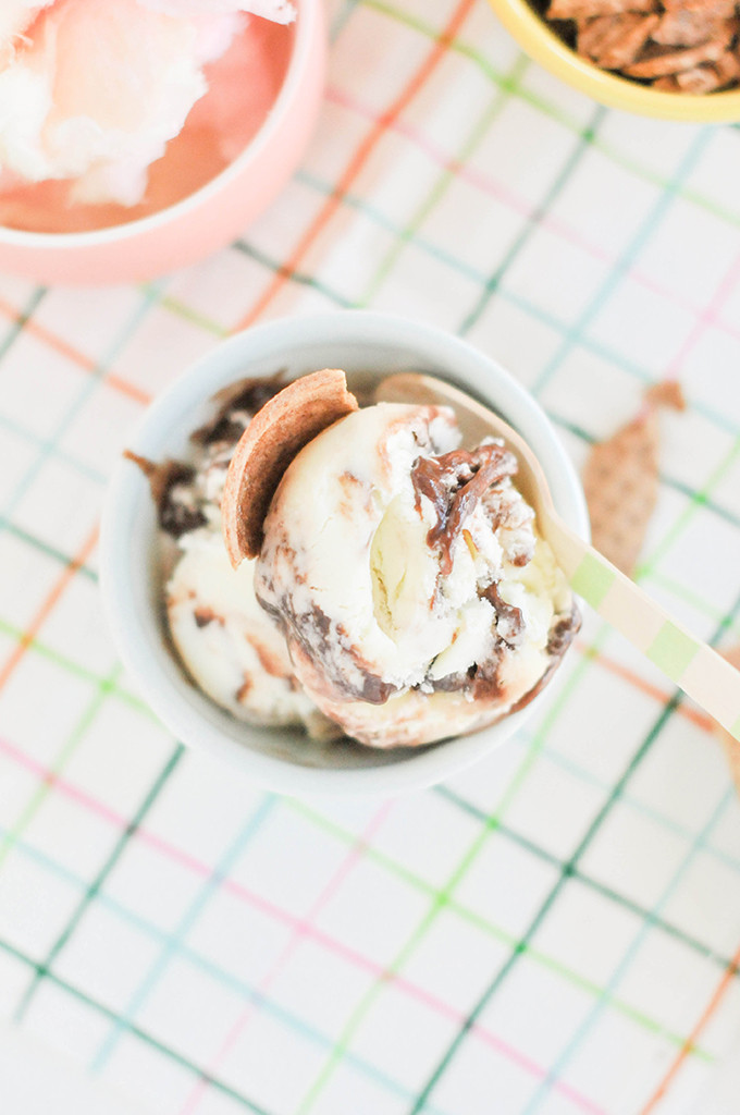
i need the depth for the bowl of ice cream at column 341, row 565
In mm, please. 302 millimetres
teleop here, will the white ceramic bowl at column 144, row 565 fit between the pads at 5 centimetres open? no
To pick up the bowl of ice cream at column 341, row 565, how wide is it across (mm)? 108 millimetres
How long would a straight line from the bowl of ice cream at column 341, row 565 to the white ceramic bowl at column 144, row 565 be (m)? 0.068 metres
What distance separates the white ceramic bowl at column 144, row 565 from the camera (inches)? 13.8 inches
